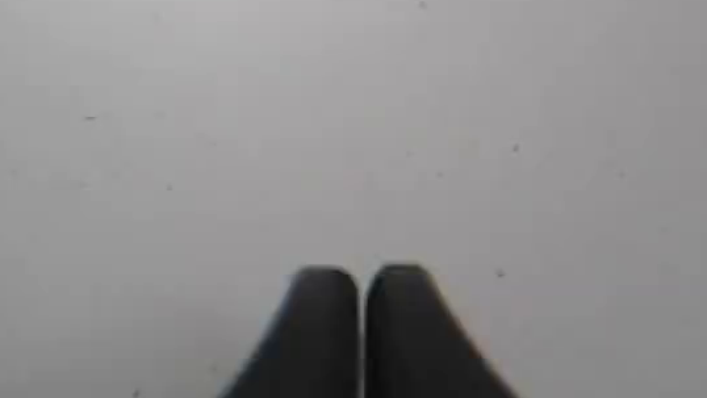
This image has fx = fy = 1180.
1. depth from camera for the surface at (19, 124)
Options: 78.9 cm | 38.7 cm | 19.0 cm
19.0 cm
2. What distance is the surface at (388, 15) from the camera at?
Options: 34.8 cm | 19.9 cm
19.9 cm
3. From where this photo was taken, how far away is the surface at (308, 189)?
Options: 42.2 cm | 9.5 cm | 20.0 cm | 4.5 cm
20.0 cm
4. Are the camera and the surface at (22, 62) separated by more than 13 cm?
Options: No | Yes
Yes
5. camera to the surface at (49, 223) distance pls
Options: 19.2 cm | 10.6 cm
19.2 cm
